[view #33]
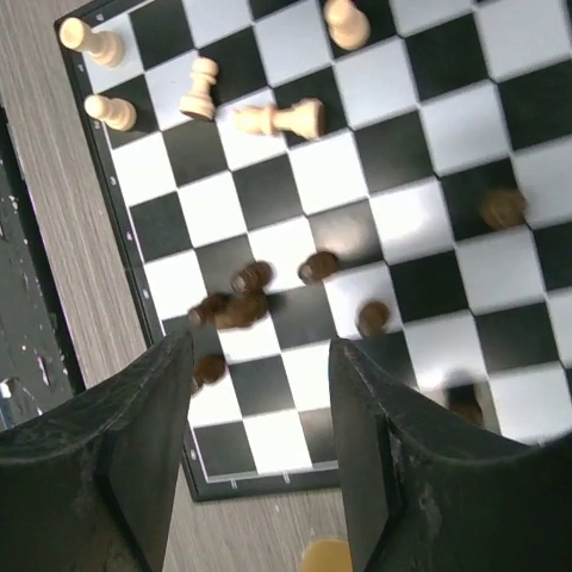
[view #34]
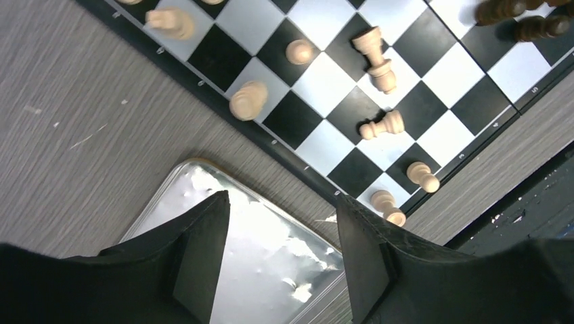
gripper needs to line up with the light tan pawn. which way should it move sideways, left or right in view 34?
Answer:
right
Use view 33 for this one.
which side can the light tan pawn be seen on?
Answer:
left
